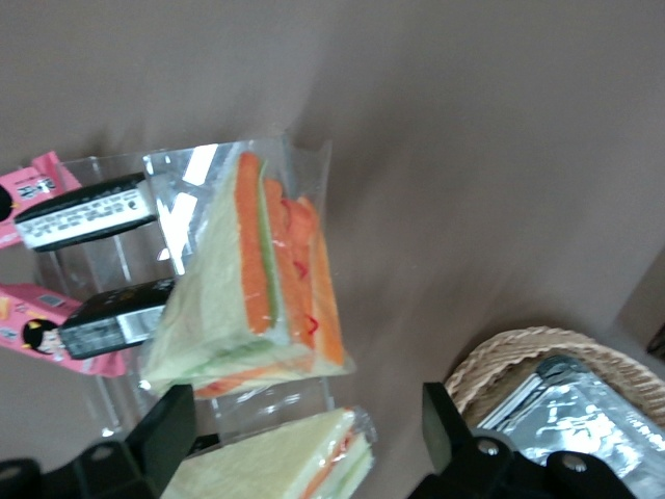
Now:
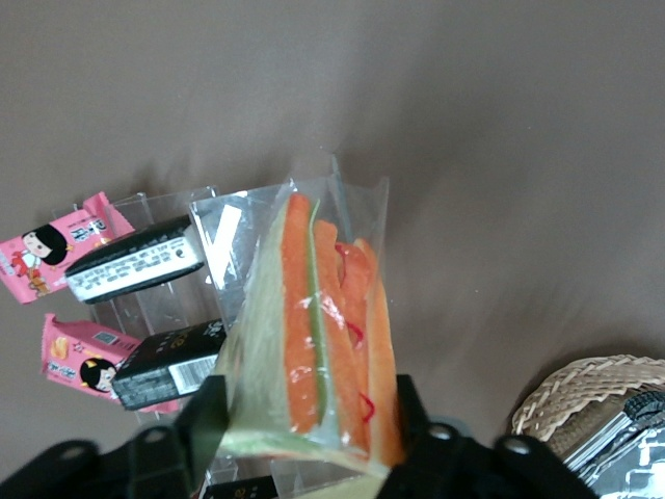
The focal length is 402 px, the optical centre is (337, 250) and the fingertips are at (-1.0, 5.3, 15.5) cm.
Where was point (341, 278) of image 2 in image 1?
[287, 225]
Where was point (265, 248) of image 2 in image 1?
[218, 199]
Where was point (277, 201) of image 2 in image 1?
[229, 161]
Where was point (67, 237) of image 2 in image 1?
[13, 194]
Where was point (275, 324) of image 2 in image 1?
[231, 255]
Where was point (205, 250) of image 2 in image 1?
[157, 206]
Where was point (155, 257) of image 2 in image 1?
[107, 207]
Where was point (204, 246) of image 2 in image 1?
[156, 203]
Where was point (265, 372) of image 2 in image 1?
[222, 294]
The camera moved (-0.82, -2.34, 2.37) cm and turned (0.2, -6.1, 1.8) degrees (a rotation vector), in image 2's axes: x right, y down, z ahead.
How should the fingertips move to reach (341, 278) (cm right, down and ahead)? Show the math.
Same point in image 1: (287, 225)
Lens distortion: small
With the camera's turn undone = (287, 225) rotated by (-0.2, 6.1, -1.8) degrees = (329, 227)
Parallax in y = 227 - 278 = -51 px
Pixels from centre = 227 - 250 = -23 px
Depth = (focal length × move down - pixels from centre × move ahead) / parallax = (402 × (-2.34) - (-23) × 2.37) / (-51) = (-940.68 - (-54.51)) / (-51) = -886.17 / (-51) = 17.4 cm
Right of the camera = (x - centre x) × depth / focal length = (341 - 337) × 17.4 / 402 = 0.2 cm
Down from the camera = (y - centre y) × depth / focal length = (278 - 250) × 17.4 / 402 = 1.2 cm
From the fingertips = (right, down, depth) - fingertips = (0.2, 1.2, 17.4) - (-1.0, 5.3, 15.5) = (1.2, -4.1, 1.9) cm
Is that point where the fingertips would close? no
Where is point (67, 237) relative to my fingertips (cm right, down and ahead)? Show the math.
Same point in image 1: (13, 194)
Lens distortion: small
With the camera's turn undone = (13, 194) rotated by (-0.2, 6.1, -1.8) degrees = (77, 208)
Parallax in y = 208 - 237 = -29 px
Pixels from centre = 208 - 250 = -42 px
Depth = (focal length × move down - pixels from centre × move ahead) / parallax = (402 × (-2.34) - (-42) × 2.37) / (-29) = (-940.68 - (-99.54)) / (-29) = -841.14 / (-29) = 29.0 cm
Right of the camera ≈ -19.7 cm
Down from the camera ≈ -0.9 cm
From the fingertips = (right, down, depth) - fingertips = (-19.7, -0.9, 29.0) - (-1.0, 5.3, 15.5) = (-18.7, -6.2, 13.5) cm
Is that point where the fingertips would close? no
